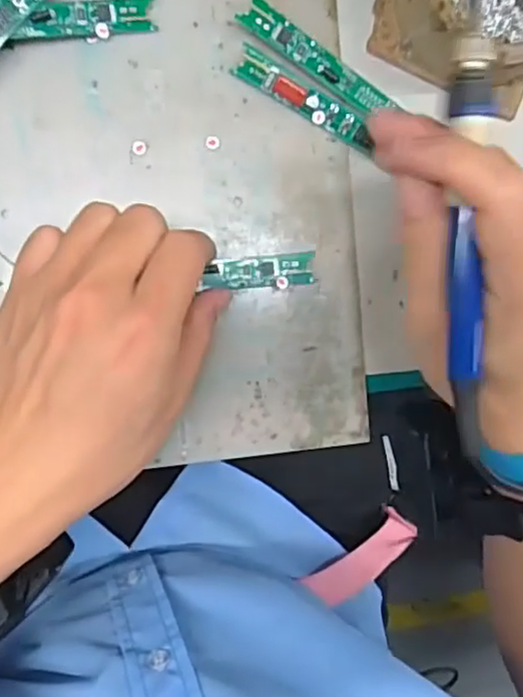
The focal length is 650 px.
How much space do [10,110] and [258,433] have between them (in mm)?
194

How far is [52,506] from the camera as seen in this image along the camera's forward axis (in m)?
0.251

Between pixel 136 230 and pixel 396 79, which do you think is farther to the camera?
pixel 396 79

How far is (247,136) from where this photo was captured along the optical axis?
0.320 metres

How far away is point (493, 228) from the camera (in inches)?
9.14

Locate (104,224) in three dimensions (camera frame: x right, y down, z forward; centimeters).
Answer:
(-6.5, -5.1, 26.9)

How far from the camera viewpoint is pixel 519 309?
24.9cm

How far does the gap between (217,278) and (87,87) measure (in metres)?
0.109

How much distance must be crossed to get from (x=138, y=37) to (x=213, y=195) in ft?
0.269

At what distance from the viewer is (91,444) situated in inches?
9.81

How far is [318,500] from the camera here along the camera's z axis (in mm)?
548

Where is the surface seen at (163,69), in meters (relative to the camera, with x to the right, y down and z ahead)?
(-0.047, -0.135, 0.313)

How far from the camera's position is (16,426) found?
0.249 metres

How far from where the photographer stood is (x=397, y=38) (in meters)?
0.326

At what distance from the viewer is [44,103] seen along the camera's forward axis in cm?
30.5

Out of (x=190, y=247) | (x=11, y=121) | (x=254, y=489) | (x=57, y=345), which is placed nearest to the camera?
(x=57, y=345)

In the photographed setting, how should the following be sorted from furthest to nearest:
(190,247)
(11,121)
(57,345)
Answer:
(11,121) → (190,247) → (57,345)

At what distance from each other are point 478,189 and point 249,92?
141mm

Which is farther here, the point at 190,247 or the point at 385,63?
the point at 385,63

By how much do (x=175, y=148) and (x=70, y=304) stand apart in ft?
0.365

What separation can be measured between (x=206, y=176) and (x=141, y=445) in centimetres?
13.6

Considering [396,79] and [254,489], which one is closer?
[396,79]

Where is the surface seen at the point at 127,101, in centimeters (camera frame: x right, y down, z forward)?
(-6.4, -11.9, 31.2)
